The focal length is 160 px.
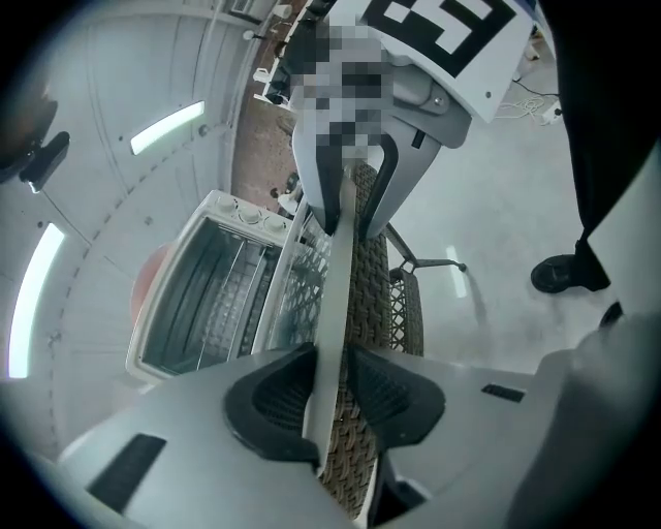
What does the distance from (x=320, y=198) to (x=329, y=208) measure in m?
0.011

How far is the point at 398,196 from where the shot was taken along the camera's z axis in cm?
10.9

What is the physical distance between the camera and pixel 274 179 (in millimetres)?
3387

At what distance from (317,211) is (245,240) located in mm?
295

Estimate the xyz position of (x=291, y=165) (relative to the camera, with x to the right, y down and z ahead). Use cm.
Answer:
(-84.6, -223.9, 306.6)

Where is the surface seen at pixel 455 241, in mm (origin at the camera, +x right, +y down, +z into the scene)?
(650, -130, 672)

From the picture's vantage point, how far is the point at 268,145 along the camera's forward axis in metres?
2.675

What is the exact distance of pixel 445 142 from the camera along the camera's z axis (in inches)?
2.96

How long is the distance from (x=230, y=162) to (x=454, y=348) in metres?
4.758

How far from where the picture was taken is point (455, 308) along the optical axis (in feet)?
1.890

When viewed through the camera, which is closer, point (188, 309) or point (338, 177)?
point (338, 177)

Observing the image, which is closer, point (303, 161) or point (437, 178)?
point (303, 161)

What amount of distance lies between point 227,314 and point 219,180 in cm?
471.7

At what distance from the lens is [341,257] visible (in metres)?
0.132

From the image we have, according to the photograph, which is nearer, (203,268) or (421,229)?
(203,268)

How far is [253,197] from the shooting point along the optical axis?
3.911m

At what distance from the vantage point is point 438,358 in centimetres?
55.8

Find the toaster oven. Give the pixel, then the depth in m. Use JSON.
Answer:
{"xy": [196, 301], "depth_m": 0.359}
